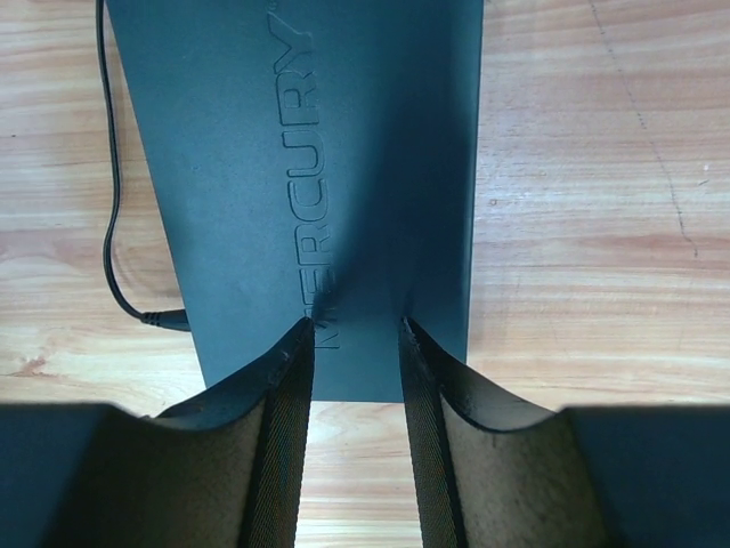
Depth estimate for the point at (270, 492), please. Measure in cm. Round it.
Roughly 8 centimeters.
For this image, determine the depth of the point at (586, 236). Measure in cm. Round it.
16 centimeters, roughly.
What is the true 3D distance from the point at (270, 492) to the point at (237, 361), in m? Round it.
It comes to 0.09 meters.
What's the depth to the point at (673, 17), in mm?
126 millimeters or so.
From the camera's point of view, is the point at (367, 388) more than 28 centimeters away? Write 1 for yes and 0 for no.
0
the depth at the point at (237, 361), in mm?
I'd estimate 163 millimeters.
